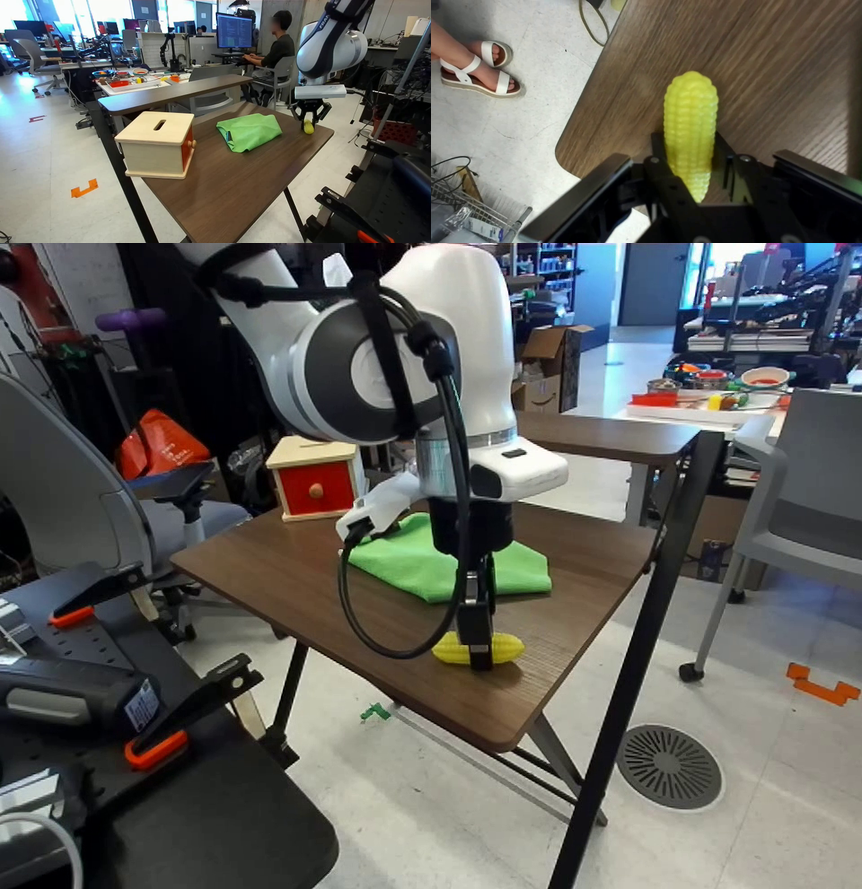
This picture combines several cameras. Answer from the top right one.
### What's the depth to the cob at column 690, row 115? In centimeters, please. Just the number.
14.8

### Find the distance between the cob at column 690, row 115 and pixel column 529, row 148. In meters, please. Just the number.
1.111

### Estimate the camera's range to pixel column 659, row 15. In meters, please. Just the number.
0.156

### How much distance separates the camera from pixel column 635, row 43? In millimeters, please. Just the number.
164

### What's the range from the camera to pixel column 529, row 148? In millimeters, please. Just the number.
1104

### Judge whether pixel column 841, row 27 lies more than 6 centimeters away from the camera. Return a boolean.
True

